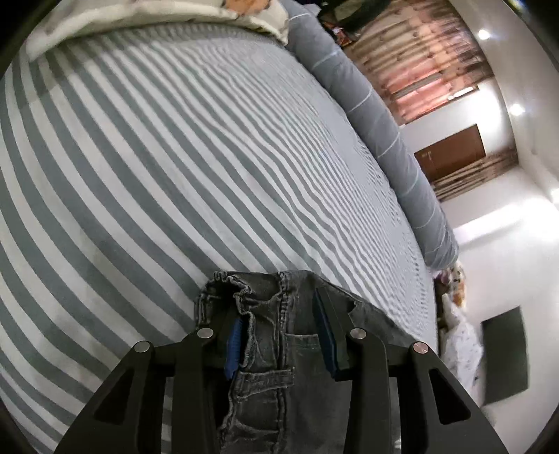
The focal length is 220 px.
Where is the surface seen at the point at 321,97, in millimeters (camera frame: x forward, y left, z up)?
(439, -103, 337)

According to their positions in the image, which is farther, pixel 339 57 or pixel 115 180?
pixel 339 57

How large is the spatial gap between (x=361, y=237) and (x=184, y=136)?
0.255 meters

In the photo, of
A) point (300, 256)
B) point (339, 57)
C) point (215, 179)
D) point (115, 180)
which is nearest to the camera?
point (115, 180)

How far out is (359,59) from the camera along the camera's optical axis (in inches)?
76.76

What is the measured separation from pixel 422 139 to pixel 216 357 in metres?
3.528

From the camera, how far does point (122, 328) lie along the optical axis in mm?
66

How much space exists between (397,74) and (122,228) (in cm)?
324.9

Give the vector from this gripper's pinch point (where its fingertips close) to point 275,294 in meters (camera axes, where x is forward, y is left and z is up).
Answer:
(0.003, 0.002, -0.003)

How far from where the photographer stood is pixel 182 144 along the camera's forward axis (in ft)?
0.392

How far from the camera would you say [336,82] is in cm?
51.6

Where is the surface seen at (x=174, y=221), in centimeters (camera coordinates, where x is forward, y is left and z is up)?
(10.3, 5.5, 0.7)

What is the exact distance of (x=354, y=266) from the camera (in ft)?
0.796

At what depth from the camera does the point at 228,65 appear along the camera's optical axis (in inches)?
7.53

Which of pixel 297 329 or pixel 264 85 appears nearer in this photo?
pixel 297 329

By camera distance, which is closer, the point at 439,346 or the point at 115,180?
the point at 115,180

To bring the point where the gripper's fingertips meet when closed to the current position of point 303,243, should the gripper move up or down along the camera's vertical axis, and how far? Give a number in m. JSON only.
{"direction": "up", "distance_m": 0.028}

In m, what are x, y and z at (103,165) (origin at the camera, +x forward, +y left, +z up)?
(0.077, 0.091, 0.036)

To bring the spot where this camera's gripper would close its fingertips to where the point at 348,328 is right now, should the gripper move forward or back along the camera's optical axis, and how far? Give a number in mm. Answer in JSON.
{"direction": "back", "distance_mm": 55}

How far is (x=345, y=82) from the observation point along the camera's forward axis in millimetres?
513

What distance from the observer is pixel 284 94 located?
0.893ft

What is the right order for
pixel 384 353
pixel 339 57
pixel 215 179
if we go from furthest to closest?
pixel 339 57 → pixel 215 179 → pixel 384 353

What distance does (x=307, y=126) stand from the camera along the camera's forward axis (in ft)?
0.925

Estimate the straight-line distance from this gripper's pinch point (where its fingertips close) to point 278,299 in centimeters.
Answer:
0.8

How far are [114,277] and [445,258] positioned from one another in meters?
1.245

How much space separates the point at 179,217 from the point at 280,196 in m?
0.093

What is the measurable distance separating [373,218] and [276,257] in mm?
285
